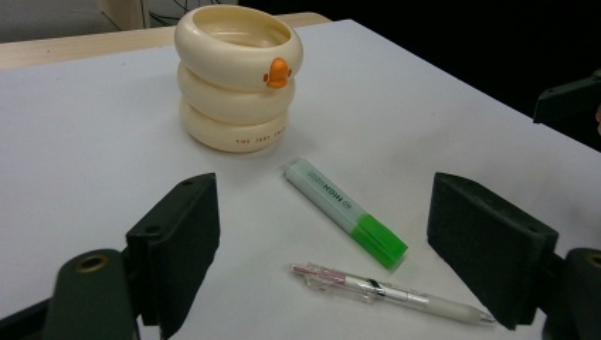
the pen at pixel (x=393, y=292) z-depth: 8.3 inches
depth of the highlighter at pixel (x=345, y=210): 9.7 inches
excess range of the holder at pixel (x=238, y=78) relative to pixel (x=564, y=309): 6.3 inches
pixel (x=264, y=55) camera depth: 8.7 inches
